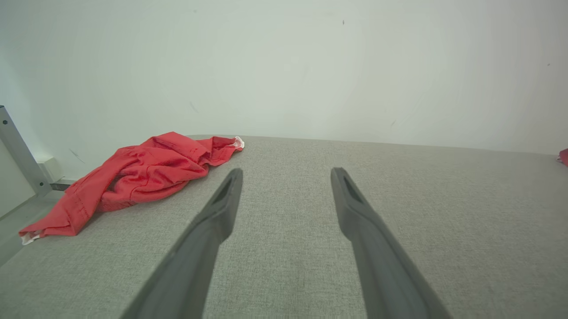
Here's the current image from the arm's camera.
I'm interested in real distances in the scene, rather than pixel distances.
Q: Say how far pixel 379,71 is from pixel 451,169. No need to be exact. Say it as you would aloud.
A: Thirty-two centimetres.
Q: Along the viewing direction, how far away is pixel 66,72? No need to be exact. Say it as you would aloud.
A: Sixty centimetres.
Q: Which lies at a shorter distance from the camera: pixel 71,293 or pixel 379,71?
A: Pixel 71,293.
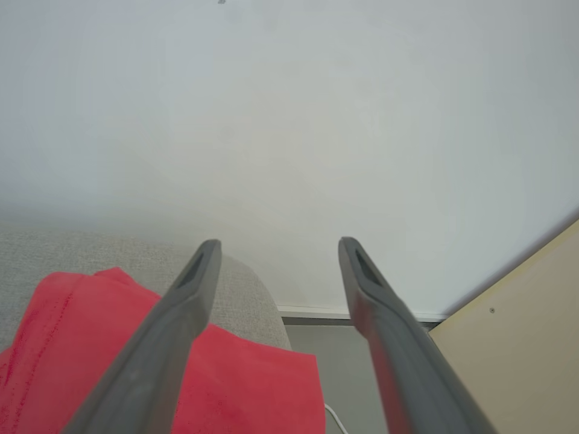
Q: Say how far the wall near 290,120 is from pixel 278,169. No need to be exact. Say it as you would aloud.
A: Six centimetres.
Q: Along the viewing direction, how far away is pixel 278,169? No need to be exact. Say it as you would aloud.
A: Thirty-eight centimetres.
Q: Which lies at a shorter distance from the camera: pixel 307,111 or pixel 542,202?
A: Pixel 307,111.
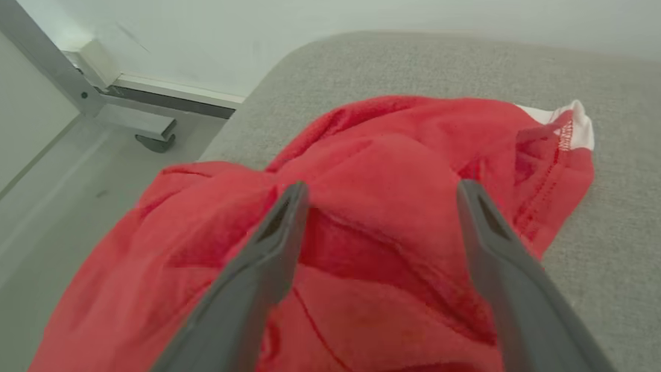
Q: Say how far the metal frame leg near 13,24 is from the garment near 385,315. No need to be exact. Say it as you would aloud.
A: Seventy-seven centimetres.
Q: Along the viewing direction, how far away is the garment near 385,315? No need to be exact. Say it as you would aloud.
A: Eleven centimetres.
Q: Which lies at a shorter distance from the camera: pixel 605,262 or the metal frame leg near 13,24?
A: Pixel 605,262.
